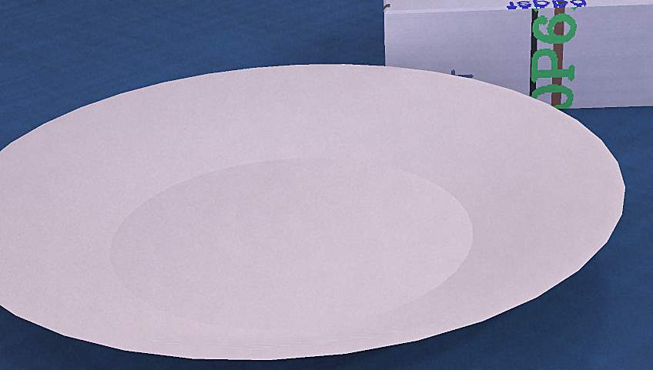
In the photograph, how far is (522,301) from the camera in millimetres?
231

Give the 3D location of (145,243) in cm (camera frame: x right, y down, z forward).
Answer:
(-4.5, 1.5, 29.5)

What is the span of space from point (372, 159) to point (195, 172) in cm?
5.0

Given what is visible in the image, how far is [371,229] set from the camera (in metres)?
0.296

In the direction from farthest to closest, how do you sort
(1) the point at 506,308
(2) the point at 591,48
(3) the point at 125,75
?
(3) the point at 125,75 > (2) the point at 591,48 > (1) the point at 506,308

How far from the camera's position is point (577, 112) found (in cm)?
36.9

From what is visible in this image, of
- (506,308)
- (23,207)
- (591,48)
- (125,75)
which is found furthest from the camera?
(125,75)

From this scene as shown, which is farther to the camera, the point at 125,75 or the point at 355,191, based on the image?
the point at 125,75

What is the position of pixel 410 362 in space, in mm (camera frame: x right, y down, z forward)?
(18, 38, 249)

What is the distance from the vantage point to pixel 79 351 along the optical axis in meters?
0.259

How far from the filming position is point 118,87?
410 millimetres

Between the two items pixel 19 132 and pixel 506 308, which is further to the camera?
pixel 19 132

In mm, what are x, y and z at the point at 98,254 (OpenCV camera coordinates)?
(-56, 17, 288)

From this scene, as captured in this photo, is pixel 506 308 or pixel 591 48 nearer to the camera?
pixel 506 308

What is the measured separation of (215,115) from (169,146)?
0.064 feet

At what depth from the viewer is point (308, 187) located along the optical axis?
0.320 metres

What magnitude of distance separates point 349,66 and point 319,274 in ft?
0.330

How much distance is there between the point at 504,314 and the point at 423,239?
34 millimetres

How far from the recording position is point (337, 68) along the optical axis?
0.359 m

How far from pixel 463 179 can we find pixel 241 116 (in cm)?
7.3

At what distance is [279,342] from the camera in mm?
232

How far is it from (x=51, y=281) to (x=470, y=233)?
0.102 meters

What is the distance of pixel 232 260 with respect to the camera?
285mm
